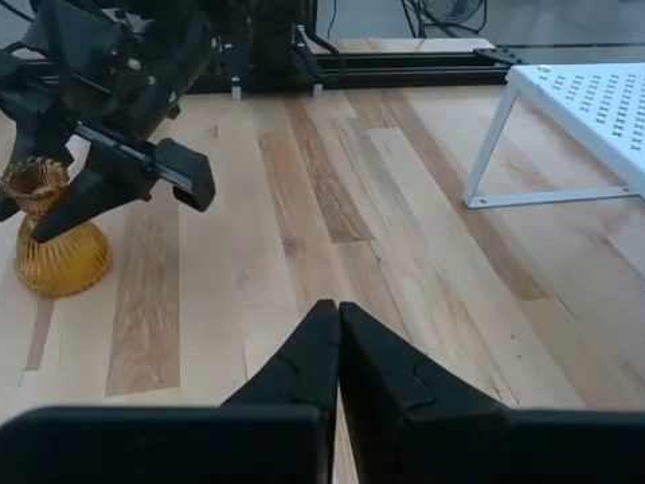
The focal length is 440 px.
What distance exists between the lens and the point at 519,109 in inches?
23.41

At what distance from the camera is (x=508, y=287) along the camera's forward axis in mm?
363

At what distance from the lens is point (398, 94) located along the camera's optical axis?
59.5cm

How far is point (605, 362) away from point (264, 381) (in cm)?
33.6

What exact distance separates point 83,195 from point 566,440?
1.004 ft

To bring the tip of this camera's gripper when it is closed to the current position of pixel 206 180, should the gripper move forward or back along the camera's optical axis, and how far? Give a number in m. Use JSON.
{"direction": "forward", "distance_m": 0.191}

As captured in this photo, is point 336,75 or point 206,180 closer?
point 206,180

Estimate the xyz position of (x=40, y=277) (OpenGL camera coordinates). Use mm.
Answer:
(-201, -25, -299)

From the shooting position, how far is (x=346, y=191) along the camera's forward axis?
0.433 metres

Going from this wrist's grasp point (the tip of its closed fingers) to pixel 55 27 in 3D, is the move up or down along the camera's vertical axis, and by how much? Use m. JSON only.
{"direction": "up", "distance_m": 0.141}

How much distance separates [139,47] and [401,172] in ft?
0.920

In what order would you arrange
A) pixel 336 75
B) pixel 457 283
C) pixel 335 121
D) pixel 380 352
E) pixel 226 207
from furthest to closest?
pixel 336 75, pixel 335 121, pixel 226 207, pixel 457 283, pixel 380 352

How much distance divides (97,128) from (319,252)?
0.190 m

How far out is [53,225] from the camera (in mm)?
280

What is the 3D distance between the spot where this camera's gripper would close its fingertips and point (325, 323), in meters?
0.022

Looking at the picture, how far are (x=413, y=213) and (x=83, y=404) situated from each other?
0.309 meters

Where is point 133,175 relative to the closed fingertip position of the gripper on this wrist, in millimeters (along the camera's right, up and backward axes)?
(-130, 64, -175)

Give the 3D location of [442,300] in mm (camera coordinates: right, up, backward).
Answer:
(93, -46, -346)

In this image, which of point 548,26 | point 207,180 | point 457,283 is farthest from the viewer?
point 548,26

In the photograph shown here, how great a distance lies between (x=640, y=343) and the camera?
33.6 cm

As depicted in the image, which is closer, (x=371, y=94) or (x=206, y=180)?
(x=206, y=180)

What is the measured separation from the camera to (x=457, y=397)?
0.200 ft

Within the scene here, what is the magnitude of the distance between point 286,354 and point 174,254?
0.297m

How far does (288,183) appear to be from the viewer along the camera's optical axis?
1.418ft

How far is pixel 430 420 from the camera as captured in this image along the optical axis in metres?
0.051

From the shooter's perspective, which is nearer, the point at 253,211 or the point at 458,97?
the point at 253,211

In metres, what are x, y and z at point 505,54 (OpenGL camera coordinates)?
(0.278, 0.286, -0.681)
